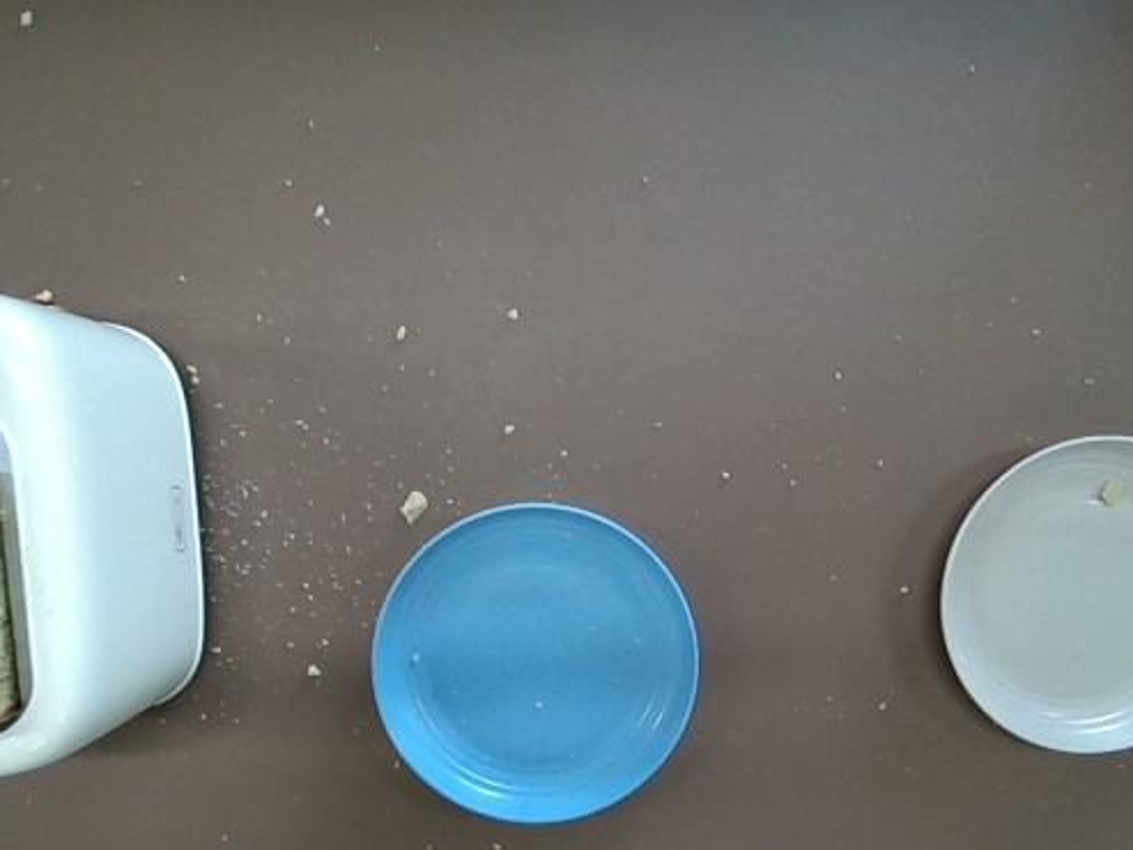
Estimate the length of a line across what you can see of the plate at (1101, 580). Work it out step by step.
Real span ≈ 19.6 cm
Edge pixels: (1099, 437), (1099, 750)
Span in the image = 750 - 437 = 313 px
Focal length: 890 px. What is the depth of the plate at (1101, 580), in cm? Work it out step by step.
Distance from the camera = focal length · real span / span in the image = 890 · 19.6 / 313 = 55.7 cm
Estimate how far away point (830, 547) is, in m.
0.559
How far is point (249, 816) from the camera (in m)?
0.571
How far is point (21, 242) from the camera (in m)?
0.530
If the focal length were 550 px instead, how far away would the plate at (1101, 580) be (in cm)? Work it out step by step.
Distance from the camera = focal length · real span / span in the image = 550 · 19.6 / 313 = 34.4 cm
